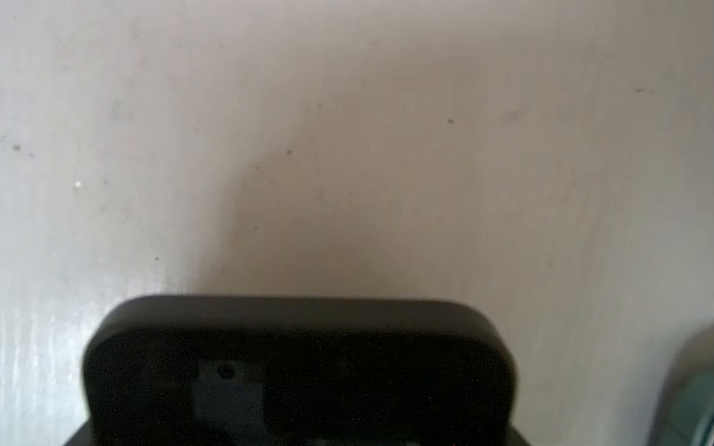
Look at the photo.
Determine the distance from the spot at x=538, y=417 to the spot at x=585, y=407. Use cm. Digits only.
1.1
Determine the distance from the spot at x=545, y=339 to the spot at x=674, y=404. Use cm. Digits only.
3.2
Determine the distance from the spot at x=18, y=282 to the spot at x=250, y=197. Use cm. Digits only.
6.1
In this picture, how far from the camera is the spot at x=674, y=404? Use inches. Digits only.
4.4
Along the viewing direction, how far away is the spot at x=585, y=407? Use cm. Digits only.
11.3
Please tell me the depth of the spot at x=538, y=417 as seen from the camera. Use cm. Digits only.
11.2
